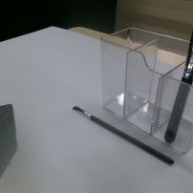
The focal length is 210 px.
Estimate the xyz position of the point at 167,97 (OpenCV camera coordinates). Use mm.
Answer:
(70, 1, 205)

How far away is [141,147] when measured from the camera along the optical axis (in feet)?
0.765

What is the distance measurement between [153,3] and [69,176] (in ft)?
4.986

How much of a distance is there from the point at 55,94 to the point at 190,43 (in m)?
0.205

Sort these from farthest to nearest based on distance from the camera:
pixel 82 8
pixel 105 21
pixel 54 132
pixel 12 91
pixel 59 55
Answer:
pixel 105 21, pixel 82 8, pixel 59 55, pixel 12 91, pixel 54 132

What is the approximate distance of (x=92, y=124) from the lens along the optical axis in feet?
0.886

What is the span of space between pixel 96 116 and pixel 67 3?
897mm

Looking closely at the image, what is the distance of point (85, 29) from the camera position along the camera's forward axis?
2.218 feet

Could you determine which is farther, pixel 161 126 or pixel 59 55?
pixel 59 55

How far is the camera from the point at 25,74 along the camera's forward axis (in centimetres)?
38.5

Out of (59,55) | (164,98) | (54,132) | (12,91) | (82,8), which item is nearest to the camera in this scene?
(164,98)

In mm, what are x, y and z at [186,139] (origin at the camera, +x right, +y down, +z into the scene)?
(93, 45, 213)

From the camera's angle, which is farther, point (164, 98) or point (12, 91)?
point (12, 91)

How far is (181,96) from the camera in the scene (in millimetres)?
192

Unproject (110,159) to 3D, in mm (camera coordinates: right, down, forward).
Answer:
(15, 68, 224)

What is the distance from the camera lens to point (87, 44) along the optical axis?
49.9 cm

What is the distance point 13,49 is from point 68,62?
16.3 cm

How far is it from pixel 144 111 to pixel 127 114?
0.100 ft

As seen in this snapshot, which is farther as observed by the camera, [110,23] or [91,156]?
[110,23]

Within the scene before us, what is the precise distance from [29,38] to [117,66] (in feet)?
1.273

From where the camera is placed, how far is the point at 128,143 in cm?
24.1

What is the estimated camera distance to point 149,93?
22.0 cm

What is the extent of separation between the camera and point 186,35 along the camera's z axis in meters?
1.409
